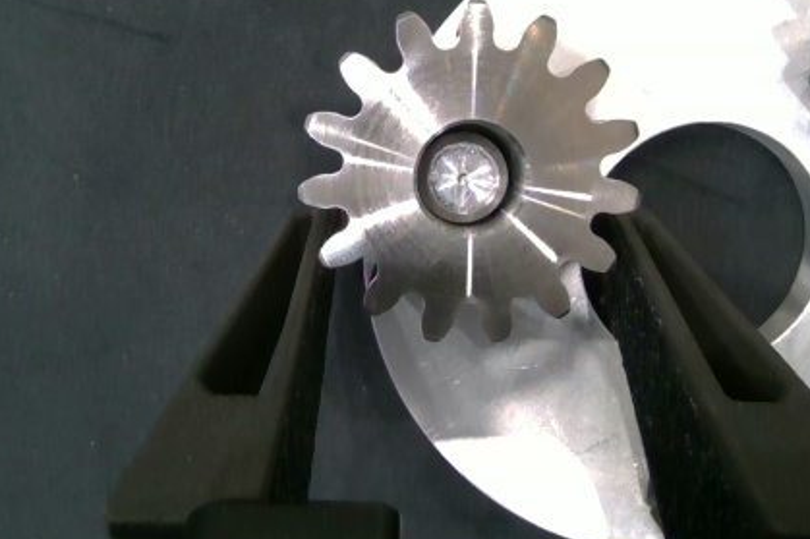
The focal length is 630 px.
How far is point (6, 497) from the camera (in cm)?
13.9
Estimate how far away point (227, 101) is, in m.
0.128
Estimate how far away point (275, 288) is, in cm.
9.4
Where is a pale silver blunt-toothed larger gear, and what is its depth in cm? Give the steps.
Position in the image: (472, 190)
Endpoints: (468, 4), (468, 302)
Apparent size = 302 - 4 = 298 px
Actual size ~ 4.5 cm
Depth = focal length * actual size / apparent size = 630 * 4.5 / 298 = 9.5 cm
